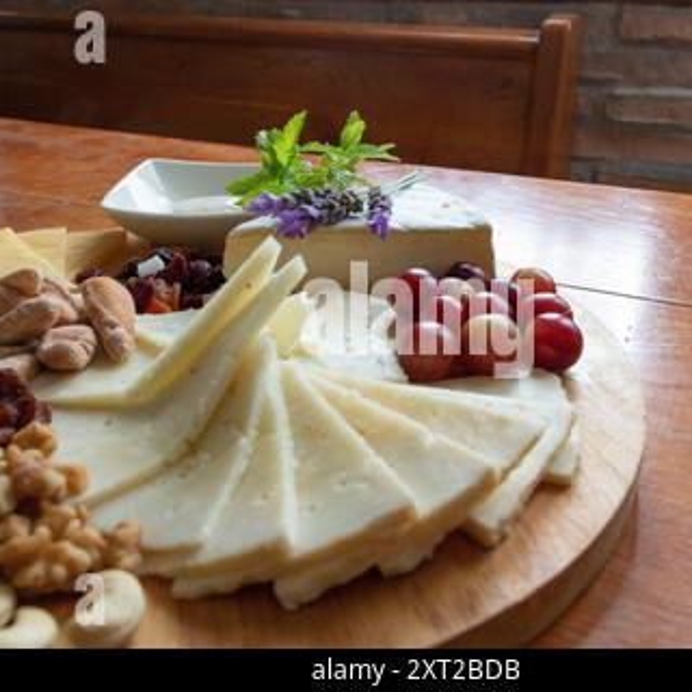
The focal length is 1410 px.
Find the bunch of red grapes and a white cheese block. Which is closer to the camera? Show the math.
Bunch of red grapes: at (481, 323), depth ≈ 54.6 cm
White cheese block: at (403, 247), depth ≈ 63.1 cm
Depths: 54.6 < 63.1
Answer: bunch of red grapes
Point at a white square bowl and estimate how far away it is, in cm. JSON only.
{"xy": [178, 202], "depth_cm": 70.8}
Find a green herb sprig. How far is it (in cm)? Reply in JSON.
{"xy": [301, 169], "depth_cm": 64.6}
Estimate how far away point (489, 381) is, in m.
0.543
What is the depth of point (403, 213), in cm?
63.9
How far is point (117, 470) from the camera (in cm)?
47.9
